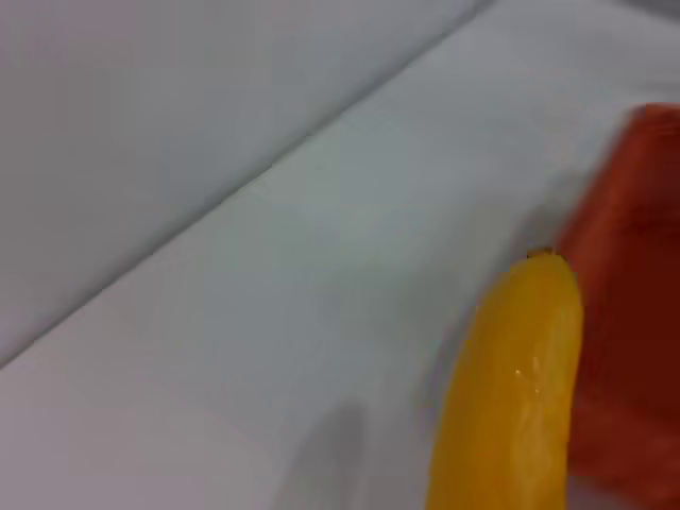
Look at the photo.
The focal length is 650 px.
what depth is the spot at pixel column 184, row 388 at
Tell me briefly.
I'd estimate 16.4 inches.
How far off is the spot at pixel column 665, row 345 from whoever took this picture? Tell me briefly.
Somewhere near 17.3 inches.
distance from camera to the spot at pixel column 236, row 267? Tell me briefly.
The camera is 19.2 inches from the spot at pixel column 236, row 267.
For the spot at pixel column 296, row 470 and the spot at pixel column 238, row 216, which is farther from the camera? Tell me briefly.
The spot at pixel column 238, row 216 lies farther out.
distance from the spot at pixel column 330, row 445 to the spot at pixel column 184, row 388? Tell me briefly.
Estimated: 4.0 inches.
